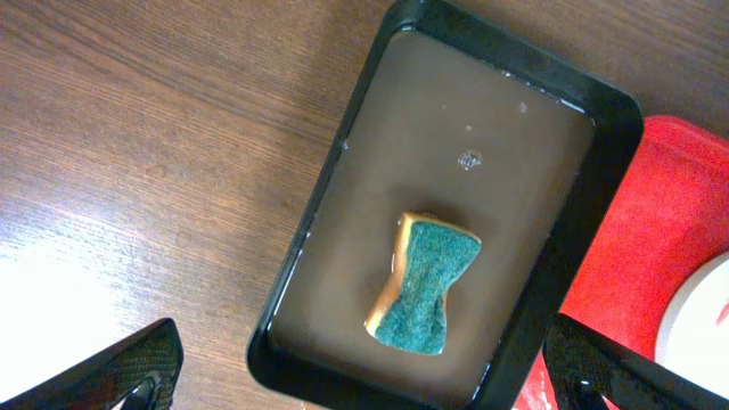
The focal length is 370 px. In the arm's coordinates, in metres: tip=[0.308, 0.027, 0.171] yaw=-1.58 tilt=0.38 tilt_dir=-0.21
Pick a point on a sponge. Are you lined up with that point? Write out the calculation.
Sponge: at (436, 245)
Spot straight below the gripper: (344, 231)
Gap right in the picture ≈ 0.061 m
Gap up in the picture ≈ -0.004 m
Picture right, in the arm's axes = (cos(yaw), sin(yaw)) = (cos(-1.58), sin(-1.58)) = (-0.009, -1.000)
Picture up, in the arm's axes = (-sin(yaw), cos(yaw)) = (1.000, -0.009)
Move = gap right × picture right + gap up × picture up = 0.061 × (-0.009, -1.000) + (-0.004) × (1.000, -0.009) = (-0.005, -0.061) m
Goal = tip + move = (0.308, 0.027) + (-0.005, -0.061) = (0.303, -0.034) m
Distance to move = √((-0.005)² + (-0.061)²) = 0.061 m
Lined up (within 0.02 m)? 0.061 ≥ 0.02, so no
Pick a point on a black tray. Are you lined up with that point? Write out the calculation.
Black tray: at (292, 376)
Spot straight below the gripper: (344, 231)
Gap right in the picture ≈ -0.038 m
Gap up in the picture ≈ -0.102 m
Picture right, in the arm's axes = (cos(yaw), sin(yaw)) = (cos(-1.58), sin(-1.58)) = (-0.009, -1.000)
Picture up, in the arm's axes = (-sin(yaw), cos(yaw)) = (1.000, -0.009)
Move = gap right × picture right + gap up × picture up = -0.038 × (-0.009, -1.000) + (-0.102) × (1.000, -0.009) = (-0.102, 0.039) m
Goal = tip + move = (0.308, 0.027) + (-0.102, 0.039) = (0.206, 0.066) m
Distance to move = √((-0.102)² + 0.039²) = 0.109 m
Lined up (within 0.02 m)? 0.109 ≥ 0.02, so no
